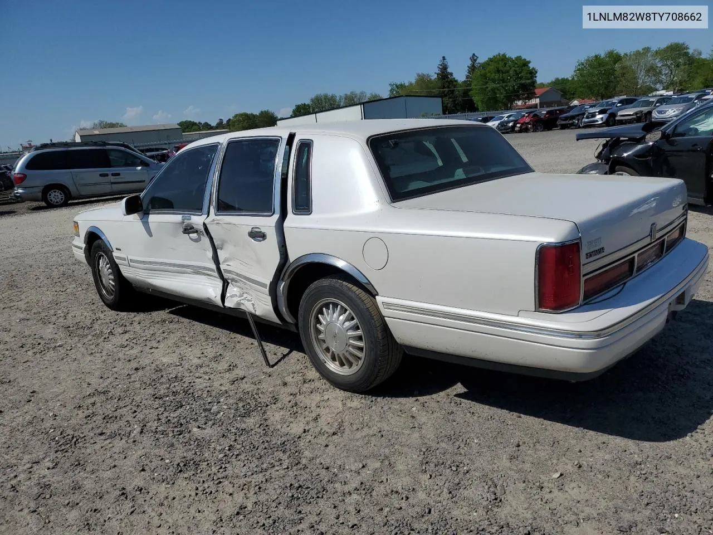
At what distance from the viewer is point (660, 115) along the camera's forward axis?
2859cm

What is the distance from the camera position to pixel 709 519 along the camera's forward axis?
237 centimetres

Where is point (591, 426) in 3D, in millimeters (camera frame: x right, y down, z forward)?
(1268, 859, 3135)

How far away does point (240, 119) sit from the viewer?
7962 cm

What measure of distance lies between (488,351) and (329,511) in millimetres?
1086

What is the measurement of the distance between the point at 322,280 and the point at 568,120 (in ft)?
131

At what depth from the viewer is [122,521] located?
274 centimetres

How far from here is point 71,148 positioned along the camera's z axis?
61.1ft

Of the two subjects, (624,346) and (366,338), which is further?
(366,338)

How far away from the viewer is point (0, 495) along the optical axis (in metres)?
3.04

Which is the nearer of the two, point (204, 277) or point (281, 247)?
point (281, 247)

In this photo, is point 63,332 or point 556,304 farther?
point 63,332

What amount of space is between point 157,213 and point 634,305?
3747mm

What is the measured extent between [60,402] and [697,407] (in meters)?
4.03

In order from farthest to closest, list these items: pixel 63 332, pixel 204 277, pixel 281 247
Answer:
pixel 63 332 > pixel 204 277 > pixel 281 247

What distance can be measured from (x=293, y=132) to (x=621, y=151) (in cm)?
591

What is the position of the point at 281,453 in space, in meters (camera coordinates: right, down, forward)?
(-0.41, 1.02, 3.18)

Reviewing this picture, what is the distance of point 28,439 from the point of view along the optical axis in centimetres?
359

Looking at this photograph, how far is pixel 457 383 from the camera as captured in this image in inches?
149

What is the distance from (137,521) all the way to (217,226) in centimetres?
215

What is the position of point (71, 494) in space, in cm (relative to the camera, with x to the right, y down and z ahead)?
(-147, 117, 299)

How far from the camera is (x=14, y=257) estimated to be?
33.0 ft

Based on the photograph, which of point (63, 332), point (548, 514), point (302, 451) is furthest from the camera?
point (63, 332)
